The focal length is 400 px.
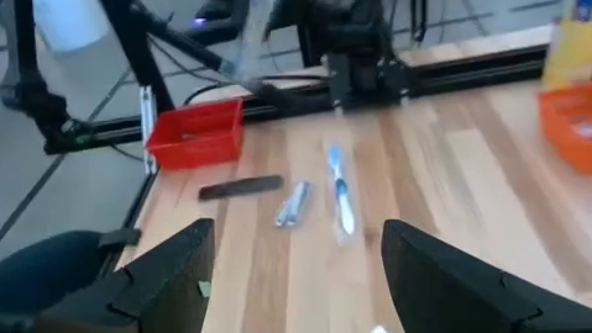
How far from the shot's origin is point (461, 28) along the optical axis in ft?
9.12

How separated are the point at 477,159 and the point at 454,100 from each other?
0.15 m

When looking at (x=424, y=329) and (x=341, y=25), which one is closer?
(x=424, y=329)

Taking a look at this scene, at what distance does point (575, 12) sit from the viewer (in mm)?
517

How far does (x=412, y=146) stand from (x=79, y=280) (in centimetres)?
54.9

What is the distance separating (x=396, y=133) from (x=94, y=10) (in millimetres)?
4240

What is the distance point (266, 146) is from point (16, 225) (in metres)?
1.96

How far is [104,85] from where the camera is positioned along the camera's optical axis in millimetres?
3192

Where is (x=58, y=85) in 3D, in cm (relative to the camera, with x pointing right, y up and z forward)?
(-212.4, 72.5, 341.3)

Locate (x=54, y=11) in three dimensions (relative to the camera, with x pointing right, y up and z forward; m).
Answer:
(-2.316, 1.493, 3.655)

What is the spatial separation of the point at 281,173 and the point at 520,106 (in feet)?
1.18

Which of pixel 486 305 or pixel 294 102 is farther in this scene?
pixel 294 102

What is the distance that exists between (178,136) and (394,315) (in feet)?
1.57

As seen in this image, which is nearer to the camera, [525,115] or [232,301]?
[232,301]

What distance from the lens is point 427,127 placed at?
61.3 cm

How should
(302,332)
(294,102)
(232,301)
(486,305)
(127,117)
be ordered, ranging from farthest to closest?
(127,117), (294,102), (232,301), (302,332), (486,305)

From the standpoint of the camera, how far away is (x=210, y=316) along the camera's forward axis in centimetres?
42.7

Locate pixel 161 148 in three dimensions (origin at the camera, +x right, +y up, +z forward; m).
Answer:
(-0.212, 0.028, 0.617)

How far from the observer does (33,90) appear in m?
0.68

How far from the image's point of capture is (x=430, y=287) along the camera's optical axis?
8.3 cm

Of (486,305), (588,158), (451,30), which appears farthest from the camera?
(451,30)

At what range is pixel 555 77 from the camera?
0.58 meters

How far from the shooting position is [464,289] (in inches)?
2.85
